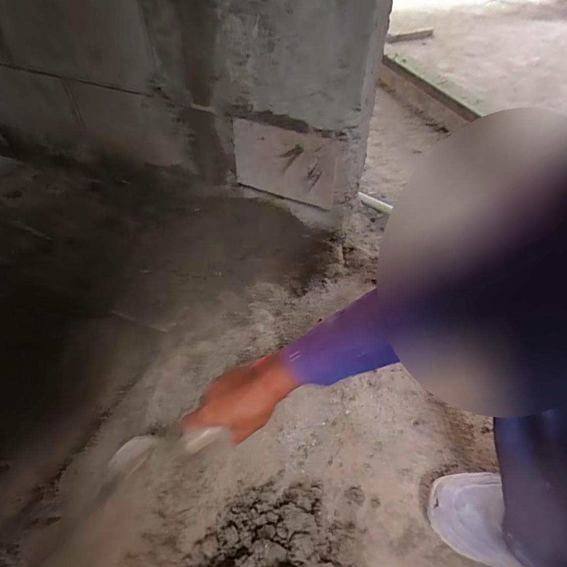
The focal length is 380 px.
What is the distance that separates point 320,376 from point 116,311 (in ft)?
1.542

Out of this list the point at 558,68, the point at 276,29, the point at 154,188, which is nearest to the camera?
the point at 276,29

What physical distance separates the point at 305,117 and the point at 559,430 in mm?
619

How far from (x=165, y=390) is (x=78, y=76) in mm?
901

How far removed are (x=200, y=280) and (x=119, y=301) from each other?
16.6 cm

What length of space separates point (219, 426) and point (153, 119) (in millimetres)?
720

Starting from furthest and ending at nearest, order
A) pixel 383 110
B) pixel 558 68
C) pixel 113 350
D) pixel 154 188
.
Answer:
pixel 558 68, pixel 383 110, pixel 154 188, pixel 113 350

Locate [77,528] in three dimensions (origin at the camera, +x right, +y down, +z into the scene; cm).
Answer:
(-26.1, 31.0, 48.1)

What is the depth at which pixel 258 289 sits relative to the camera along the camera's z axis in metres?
0.751

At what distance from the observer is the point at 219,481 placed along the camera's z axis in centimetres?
52.6

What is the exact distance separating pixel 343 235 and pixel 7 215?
0.796 metres

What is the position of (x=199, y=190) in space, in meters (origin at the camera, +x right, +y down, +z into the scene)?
(-0.206, -0.227, 0.933)

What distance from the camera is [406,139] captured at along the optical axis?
121.0 centimetres

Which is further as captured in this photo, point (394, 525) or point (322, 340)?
point (394, 525)

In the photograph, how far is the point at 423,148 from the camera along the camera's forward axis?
3.899 feet

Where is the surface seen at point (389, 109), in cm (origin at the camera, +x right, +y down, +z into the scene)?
(34.6, -56.6, 123.8)

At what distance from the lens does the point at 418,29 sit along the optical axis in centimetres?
172.8

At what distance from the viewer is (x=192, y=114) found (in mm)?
818

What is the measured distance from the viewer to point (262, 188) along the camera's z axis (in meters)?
0.848

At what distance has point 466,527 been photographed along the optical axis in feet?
1.465

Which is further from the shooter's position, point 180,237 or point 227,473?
point 180,237

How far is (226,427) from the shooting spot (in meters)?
0.473

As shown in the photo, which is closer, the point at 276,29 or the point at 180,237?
the point at 276,29
